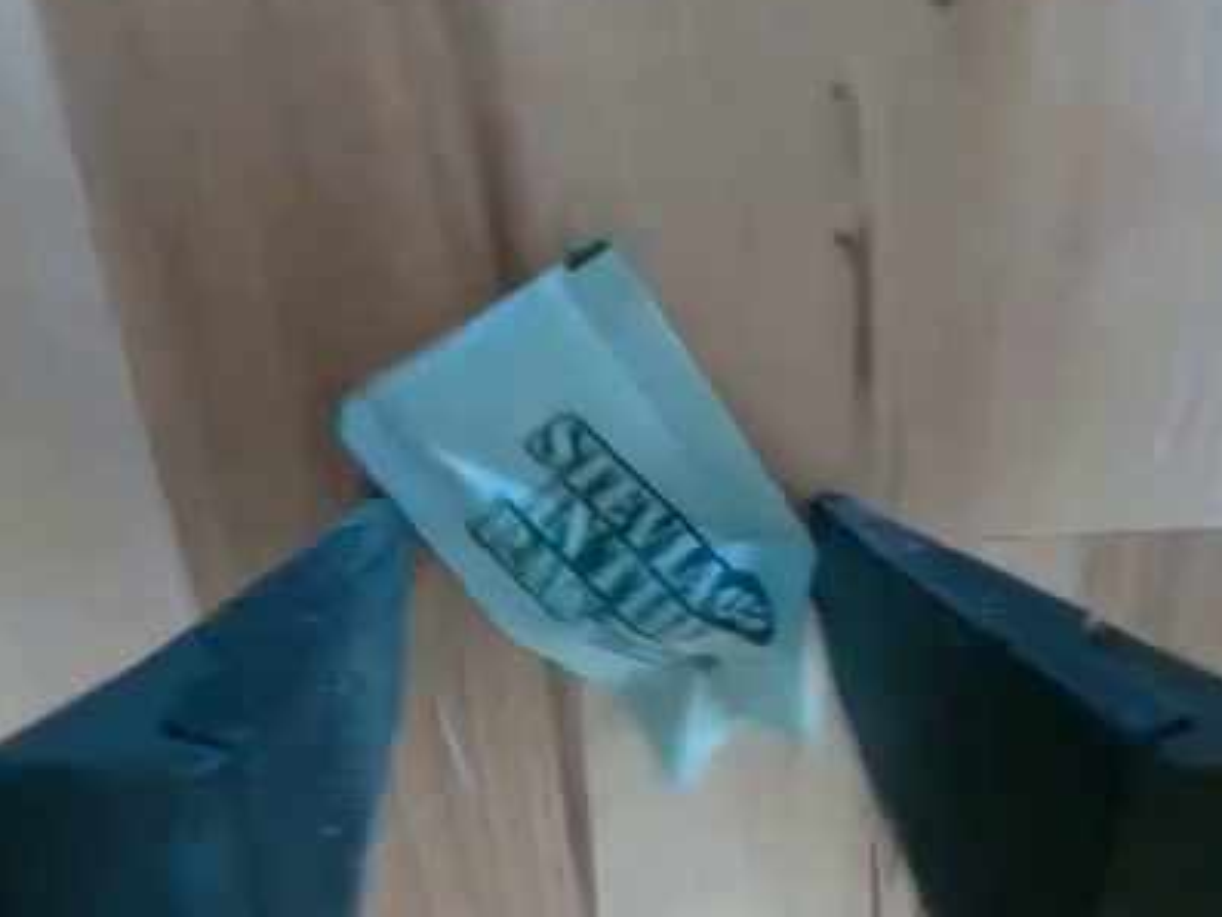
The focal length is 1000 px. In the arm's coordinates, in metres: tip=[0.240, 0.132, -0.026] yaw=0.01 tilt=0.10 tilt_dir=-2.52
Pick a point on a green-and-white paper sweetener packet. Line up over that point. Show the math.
Green-and-white paper sweetener packet: at (552, 444)
Spot straight below the gripper: (623, 537)
Gap right in the picture: about -0.008 m
Gap up in the picture: about 0.017 m
Picture right, in the arm's axes = (cos(yaw), sin(yaw)) = (cos(0.01), sin(0.01)) = (1.000, 0.010)
Picture up, in the arm's axes = (-sin(yaw), cos(yaw)) = (-0.010, 1.000)
Move = gap right * picture right + gap up * picture up = -0.008 * (1.000, 0.010) + 0.017 * (-0.010, 1.000) = (-0.008, 0.017) m
New position = tip + move = (0.240, 0.132) + (-0.008, 0.017) = (0.232, 0.149) m
Length of the move = sqrt((-0.008)^2 + 0.017^2) = 0.019 m
Lined up already (within 0.02 m)? 0.019 < 0.02, so yes
